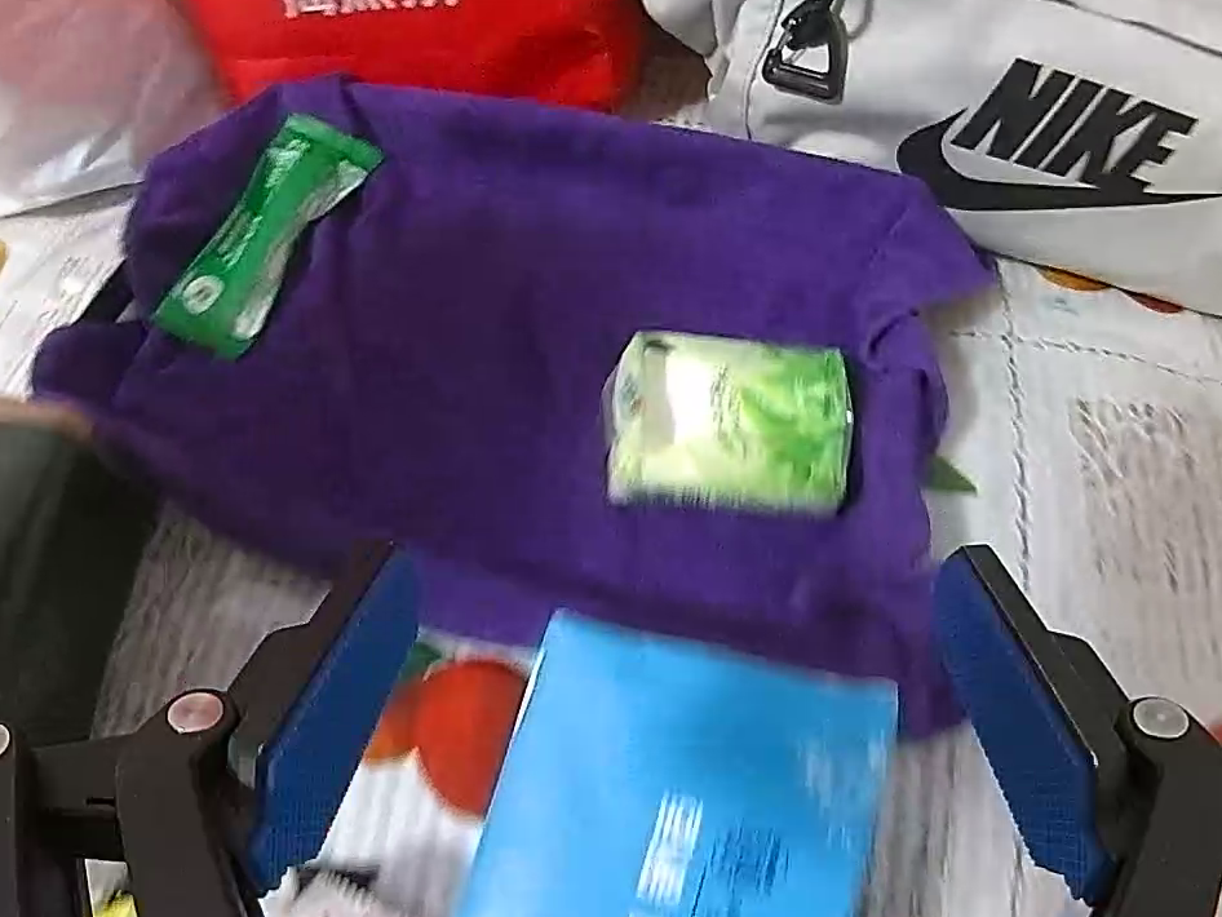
Question: The grey Nike pouch is the goal; which way does the blue box located at (x=662, y=885) move relative to the camera: farther or closer?
Answer: farther

Question: which direction does the long green sachet need to be dragged to reach the grey Nike pouch, right or left?
Answer: right

Question: Is a finger opening of 20 cm too small for the pale green tissue pack? Answer yes or no.
Answer: no

Question: in the photo, does the pale green tissue pack have to go down or up to get to the grey Nike pouch?
Answer: up

Question: In the photo, does the purple towel located at (x=507, y=342) lie right or left of the grey Nike pouch?
Answer: left

Question: quick one: in the image, would the purple towel located at (x=507, y=342) go down or up to get to the blue box located at (x=662, y=885)?
Answer: down

Question: Given that the long green sachet won't move, must the pale green tissue pack go left or right to reach it?
Answer: left

